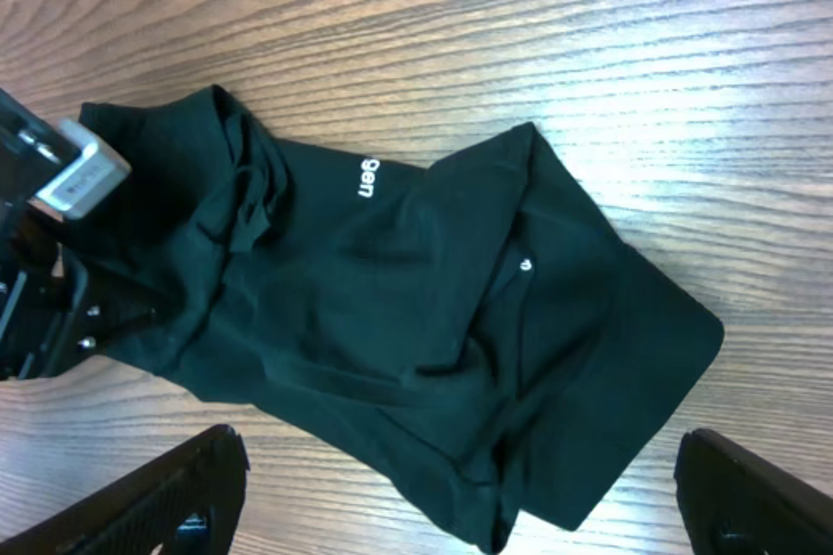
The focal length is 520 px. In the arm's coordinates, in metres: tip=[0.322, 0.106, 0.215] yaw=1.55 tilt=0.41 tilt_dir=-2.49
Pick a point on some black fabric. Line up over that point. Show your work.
Black fabric: at (434, 314)
Where the gripper would land: (555, 289)
Offset right in the picture: about -0.067 m
Offset up in the picture: about -0.015 m
Picture right, in the arm's axes = (cos(yaw), sin(yaw)) = (cos(1.55), sin(1.55)) = (0.021, 1.000)
Picture up, in the arm's axes = (-sin(yaw), cos(yaw)) = (-1.000, 0.021)
Move = offset right * picture right + offset up * picture up = -0.067 * (0.021, 1.000) + (-0.015) * (-1.000, 0.021) = (0.014, -0.067) m
Target = tip + move = (0.322, 0.106) + (0.014, -0.067) = (0.336, 0.039) m
Length of the move = sqrt(0.014^2 + (-0.067)^2) = 0.068 m
Lined up before moving (within 0.02 m)? 0.068 >= 0.02, so no
